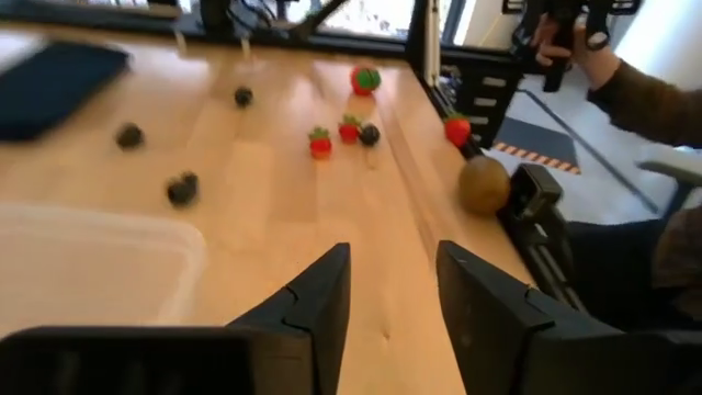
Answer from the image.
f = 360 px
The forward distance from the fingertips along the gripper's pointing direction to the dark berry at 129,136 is 0.28 metres.
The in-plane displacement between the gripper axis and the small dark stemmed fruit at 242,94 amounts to 0.16 metres left and 0.03 metres up.
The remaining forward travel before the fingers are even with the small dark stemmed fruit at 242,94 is 0.41 metres.
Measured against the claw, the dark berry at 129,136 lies left.
